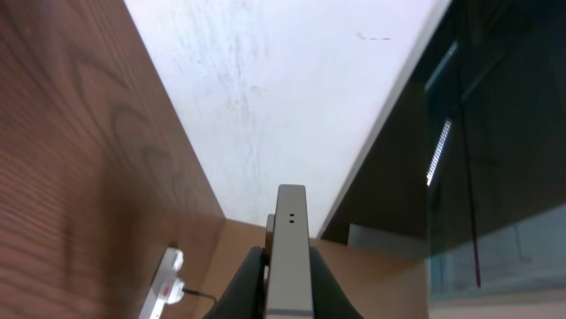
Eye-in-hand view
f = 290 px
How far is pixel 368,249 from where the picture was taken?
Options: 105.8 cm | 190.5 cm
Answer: 105.8 cm
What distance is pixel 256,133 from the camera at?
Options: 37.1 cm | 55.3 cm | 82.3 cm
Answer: 55.3 cm
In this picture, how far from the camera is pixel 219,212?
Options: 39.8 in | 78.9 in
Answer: 39.8 in
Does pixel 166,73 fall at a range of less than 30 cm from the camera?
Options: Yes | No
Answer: No
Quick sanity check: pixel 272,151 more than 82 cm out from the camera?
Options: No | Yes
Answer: No
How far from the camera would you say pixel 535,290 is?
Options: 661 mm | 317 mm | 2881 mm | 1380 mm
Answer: 1380 mm
